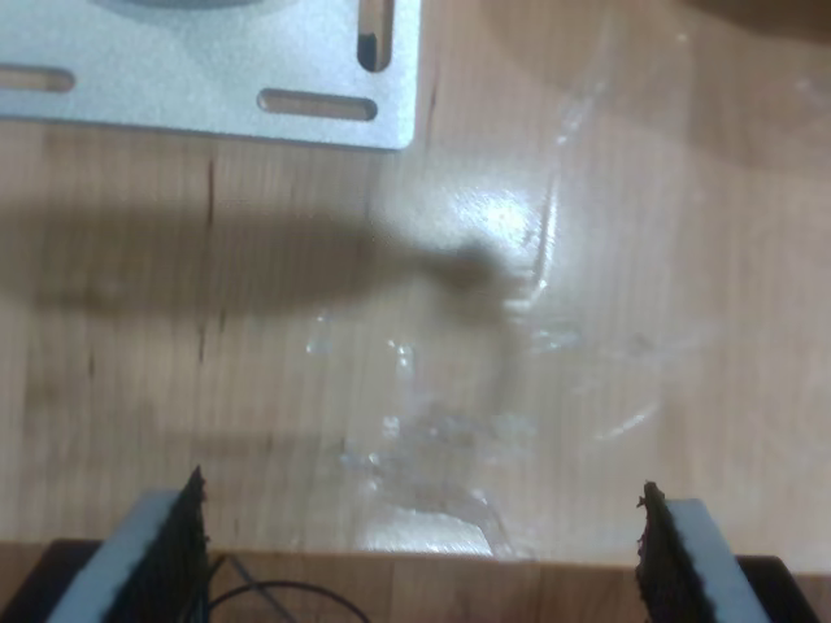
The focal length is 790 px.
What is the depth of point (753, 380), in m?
0.242
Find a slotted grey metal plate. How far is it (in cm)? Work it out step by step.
Pixel: (188, 65)
Endpoints: (72, 74), (416, 74)
Size in pixels = 416 - 72 = 344 px
Physical size: about 8.8 cm
Depth = focal length * physical size / size in pixels = 790 * 8.8 / 344 = 20.2 cm
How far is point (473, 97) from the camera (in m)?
0.222
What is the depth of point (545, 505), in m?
0.236
